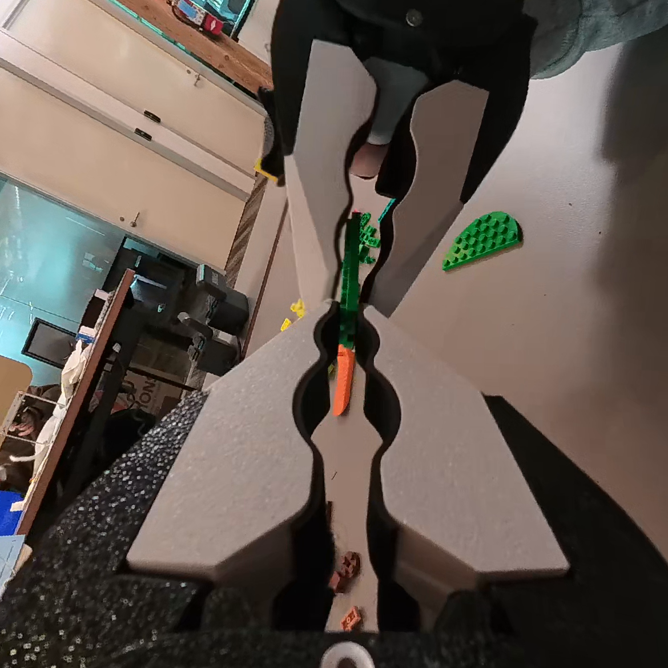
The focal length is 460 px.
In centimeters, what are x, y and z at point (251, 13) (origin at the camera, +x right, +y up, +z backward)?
(-72.5, 282.2, -423.8)

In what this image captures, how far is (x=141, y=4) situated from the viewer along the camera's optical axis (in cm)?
335.5

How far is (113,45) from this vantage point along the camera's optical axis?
4.600m

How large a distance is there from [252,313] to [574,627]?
0.666 meters

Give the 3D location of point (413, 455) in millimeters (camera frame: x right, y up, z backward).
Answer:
(14, -22, -80)

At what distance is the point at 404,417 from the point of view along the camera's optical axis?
0.089 m

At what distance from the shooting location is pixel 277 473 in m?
0.077

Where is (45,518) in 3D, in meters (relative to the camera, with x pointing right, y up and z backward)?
(-0.960, -0.624, -1.526)

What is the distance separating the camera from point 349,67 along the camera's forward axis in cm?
16.2

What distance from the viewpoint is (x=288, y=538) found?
0.067m

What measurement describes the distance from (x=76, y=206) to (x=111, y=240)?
39.4 centimetres

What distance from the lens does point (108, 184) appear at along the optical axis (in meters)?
4.227

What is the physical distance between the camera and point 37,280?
380.5 centimetres

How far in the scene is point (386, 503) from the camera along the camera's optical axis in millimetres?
71
